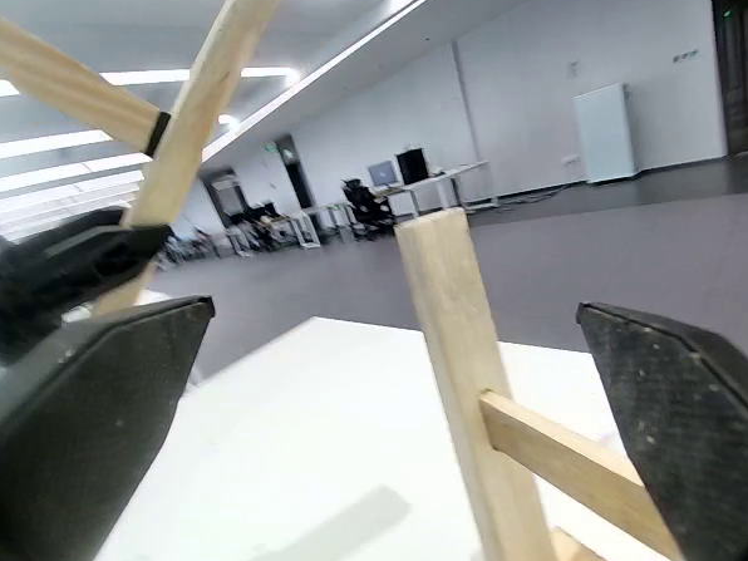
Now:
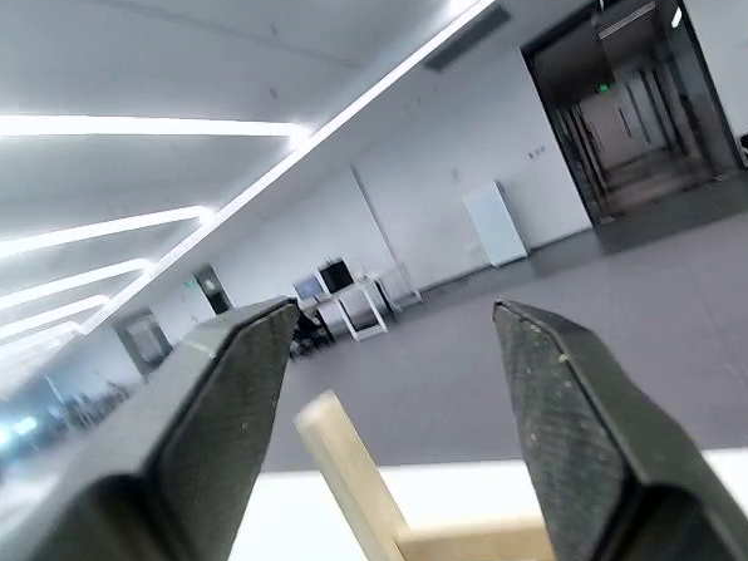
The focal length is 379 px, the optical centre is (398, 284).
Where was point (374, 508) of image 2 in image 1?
[474, 355]
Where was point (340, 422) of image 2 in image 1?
[453, 242]
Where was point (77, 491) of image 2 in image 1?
on the gripper
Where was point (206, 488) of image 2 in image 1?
on the gripper
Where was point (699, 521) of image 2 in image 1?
on the gripper
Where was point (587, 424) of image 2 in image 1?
on the gripper
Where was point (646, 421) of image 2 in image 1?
on the gripper
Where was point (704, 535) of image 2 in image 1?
on the gripper
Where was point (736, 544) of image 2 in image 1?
on the gripper
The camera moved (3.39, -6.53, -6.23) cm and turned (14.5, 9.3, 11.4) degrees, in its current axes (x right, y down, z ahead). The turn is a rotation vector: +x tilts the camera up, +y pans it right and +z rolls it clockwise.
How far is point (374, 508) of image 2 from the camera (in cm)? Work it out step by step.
Same point in image 1: (474, 355)
Lens distortion: small
Corrected for the turn = (474, 355) rotated by (-14.5, -9.3, -11.4) degrees = (438, 446)
Shift in x = 438 − 374 = 64 px
Pixels from centre = 438 − 398 = 40 px
Depth = (focal length × move right − pixels from centre × move ahead) / shift = (379 × 3.39 − 40 × (-6.23)) / 64 = (1284.81 − (-249.2)) / 64 = 1534.01 / 64 = 24.0 cm
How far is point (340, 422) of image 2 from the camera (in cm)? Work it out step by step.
Same point in image 1: (453, 242)
Lens distortion: small
Corrected for the turn = (453, 242) rotated by (-14.5, -9.3, -11.4) degrees = (391, 334)
Shift in y = 334 − 422 = -88 px
Pixels from centre = 334 − 284 = 50 px
Depth = (focal length × move down − pixels from centre × move ahead) / shift = (379 × (-6.53) − 50 × (-6.23)) / (-88) = (-2474.87 − (-311.5)) / (-88) = -2163.37 / (-88) = 24.6 cm
